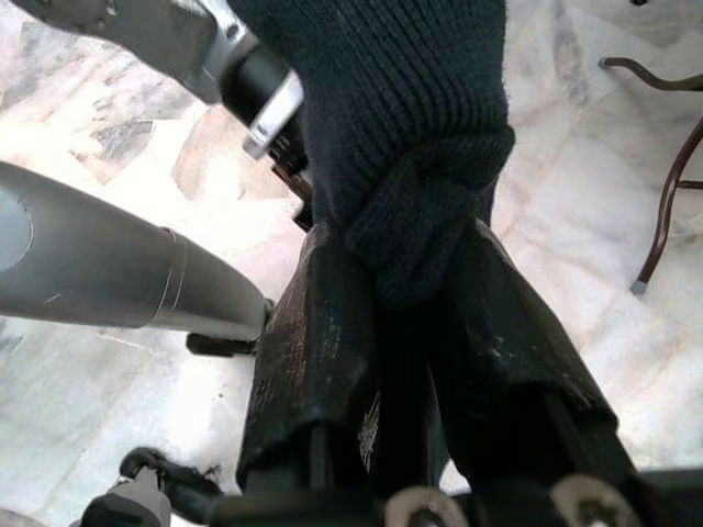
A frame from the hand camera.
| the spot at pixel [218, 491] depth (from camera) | 707 millimeters |
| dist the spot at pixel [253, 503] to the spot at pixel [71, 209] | 258 millimeters |
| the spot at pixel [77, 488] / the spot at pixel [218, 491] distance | 242 millimeters |
